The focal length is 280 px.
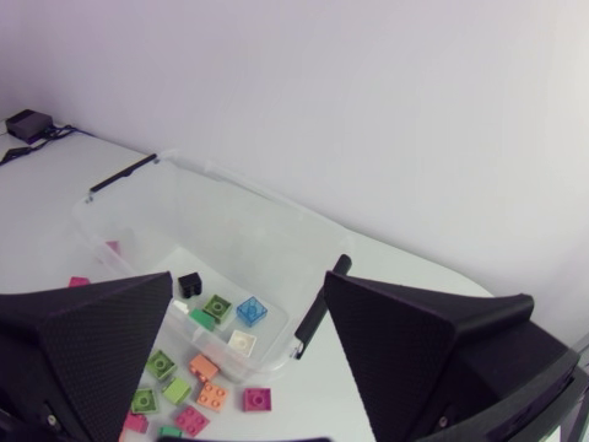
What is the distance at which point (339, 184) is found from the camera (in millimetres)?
550

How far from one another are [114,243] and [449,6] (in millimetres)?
610

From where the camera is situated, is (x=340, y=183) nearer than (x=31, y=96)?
Yes

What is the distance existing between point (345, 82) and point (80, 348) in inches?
19.00

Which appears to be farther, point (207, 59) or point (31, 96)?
point (31, 96)

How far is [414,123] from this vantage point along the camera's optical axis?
433mm

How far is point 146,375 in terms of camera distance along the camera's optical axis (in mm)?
287

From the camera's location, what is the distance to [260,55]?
0.432 metres

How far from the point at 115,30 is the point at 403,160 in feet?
2.263

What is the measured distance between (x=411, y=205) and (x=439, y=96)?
22.2cm

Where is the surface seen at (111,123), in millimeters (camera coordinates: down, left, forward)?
(-269, 498, 614)

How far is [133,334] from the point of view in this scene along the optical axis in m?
0.068

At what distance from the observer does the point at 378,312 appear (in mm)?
73

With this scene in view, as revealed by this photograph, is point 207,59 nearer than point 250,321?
No

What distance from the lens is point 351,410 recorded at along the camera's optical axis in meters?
0.316

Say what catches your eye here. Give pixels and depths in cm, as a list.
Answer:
- container (237, 221): 36.9 cm

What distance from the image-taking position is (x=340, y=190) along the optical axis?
1.832ft

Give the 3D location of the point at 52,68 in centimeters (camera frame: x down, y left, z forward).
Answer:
(-49.0, 75.2, 53.2)
